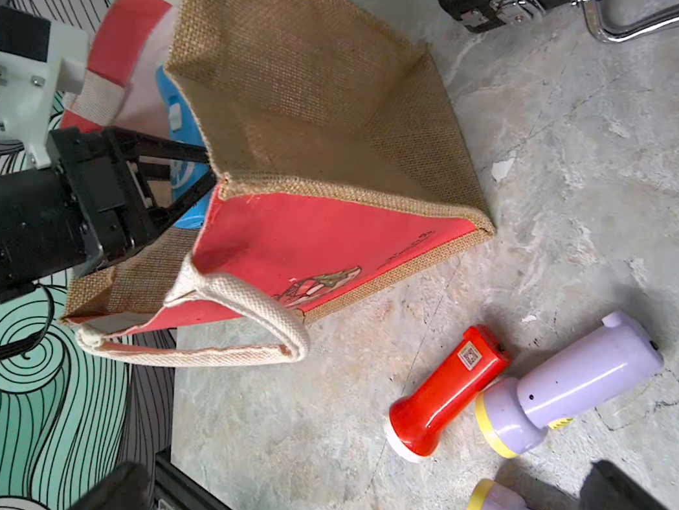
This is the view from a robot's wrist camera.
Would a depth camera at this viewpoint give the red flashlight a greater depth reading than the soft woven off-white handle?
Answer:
Yes.
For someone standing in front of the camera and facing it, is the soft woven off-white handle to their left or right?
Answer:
Right.
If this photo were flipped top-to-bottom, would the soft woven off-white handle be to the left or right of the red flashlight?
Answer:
Left.
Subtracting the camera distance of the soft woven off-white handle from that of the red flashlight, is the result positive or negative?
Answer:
Positive.
